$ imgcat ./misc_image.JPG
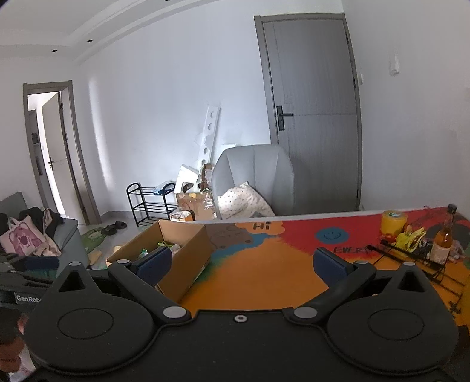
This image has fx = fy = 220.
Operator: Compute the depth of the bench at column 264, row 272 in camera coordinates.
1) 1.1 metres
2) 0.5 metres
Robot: 2)
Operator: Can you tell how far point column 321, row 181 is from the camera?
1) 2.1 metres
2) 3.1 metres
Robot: 1)
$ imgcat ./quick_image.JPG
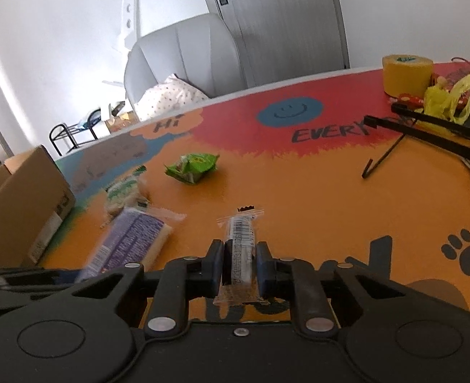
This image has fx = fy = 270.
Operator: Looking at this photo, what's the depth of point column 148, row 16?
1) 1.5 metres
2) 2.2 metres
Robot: 1)
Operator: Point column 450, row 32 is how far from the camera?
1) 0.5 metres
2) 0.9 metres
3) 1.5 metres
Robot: 1)
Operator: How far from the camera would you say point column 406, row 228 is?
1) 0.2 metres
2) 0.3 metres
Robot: 1)
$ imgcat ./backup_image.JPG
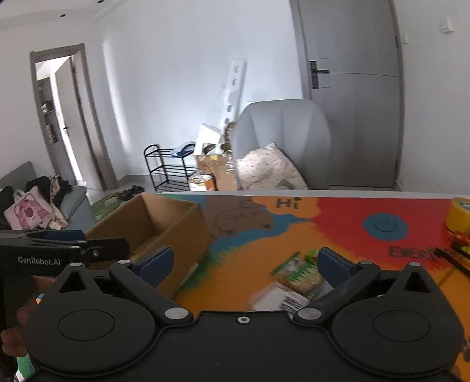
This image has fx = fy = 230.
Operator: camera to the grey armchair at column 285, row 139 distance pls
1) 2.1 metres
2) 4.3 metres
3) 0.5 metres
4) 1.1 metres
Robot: 4)
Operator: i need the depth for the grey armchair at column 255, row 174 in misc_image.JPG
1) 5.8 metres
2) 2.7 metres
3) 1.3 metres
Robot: 3)
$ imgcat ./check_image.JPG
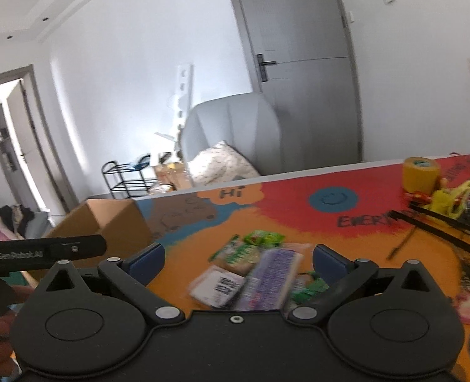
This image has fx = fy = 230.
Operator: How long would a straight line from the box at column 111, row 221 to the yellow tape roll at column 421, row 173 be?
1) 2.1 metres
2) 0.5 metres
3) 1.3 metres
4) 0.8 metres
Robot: 2)
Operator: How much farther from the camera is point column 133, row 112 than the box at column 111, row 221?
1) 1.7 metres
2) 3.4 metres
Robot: 1)
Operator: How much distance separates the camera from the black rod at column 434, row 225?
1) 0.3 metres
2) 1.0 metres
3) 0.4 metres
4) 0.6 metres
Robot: 1)
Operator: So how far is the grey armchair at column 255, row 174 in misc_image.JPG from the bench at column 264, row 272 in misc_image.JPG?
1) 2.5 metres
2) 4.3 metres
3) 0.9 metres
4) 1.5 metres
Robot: 3)
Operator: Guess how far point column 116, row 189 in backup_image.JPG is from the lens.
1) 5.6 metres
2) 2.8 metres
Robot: 2)
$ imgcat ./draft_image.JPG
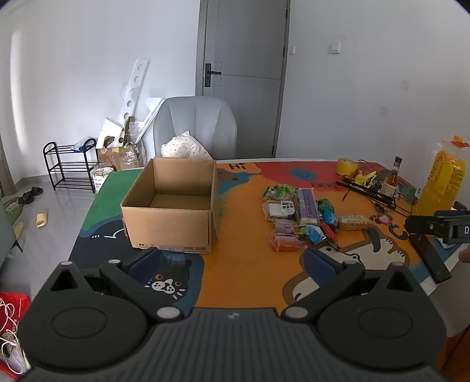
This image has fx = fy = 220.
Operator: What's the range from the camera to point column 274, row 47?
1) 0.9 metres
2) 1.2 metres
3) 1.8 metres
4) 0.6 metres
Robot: 3)
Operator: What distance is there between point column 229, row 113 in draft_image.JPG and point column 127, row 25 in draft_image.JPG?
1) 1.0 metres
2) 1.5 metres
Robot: 2)
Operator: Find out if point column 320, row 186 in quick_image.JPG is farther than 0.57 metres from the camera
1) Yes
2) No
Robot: 2)
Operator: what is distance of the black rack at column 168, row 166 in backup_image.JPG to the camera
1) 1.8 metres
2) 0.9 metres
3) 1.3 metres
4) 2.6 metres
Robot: 4)
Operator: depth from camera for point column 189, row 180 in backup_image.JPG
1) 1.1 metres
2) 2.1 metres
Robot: 2)
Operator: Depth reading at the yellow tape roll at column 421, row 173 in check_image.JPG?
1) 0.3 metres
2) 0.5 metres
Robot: 1)
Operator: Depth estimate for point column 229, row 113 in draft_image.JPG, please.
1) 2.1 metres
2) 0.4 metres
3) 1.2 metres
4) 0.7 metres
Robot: 3)
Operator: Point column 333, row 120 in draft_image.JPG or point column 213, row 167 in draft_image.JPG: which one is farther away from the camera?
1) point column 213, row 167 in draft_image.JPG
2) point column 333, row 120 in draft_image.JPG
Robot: 2)
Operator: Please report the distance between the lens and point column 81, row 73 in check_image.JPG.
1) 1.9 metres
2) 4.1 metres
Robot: 1)
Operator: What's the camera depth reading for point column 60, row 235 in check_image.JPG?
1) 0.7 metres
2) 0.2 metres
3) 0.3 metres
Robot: 3)
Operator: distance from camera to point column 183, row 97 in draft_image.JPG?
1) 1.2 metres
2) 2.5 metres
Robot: 1)
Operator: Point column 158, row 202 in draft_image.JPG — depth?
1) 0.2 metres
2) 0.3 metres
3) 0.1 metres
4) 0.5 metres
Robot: 4)
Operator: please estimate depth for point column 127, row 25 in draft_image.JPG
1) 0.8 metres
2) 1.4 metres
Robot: 2)
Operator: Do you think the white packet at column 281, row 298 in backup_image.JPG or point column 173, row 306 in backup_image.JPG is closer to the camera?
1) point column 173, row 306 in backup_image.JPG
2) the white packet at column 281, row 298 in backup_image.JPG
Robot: 1)
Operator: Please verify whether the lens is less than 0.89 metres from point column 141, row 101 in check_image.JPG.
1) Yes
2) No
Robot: 2)
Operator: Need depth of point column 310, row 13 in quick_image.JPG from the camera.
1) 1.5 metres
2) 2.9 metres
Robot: 1)
